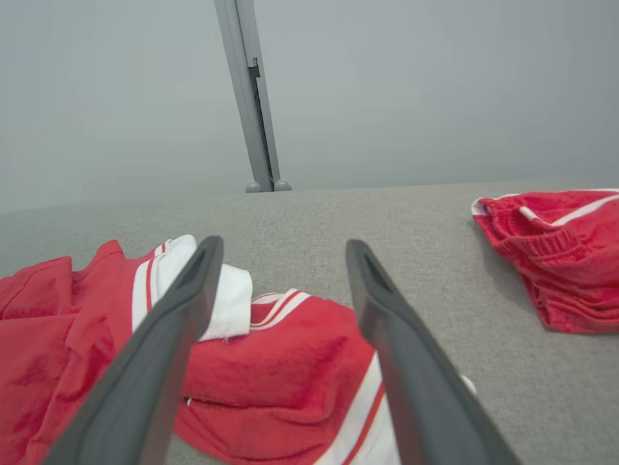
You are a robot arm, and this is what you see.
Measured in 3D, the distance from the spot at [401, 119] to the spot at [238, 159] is 14 in.
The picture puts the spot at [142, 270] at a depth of 9 in.
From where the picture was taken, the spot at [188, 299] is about 3 in away.
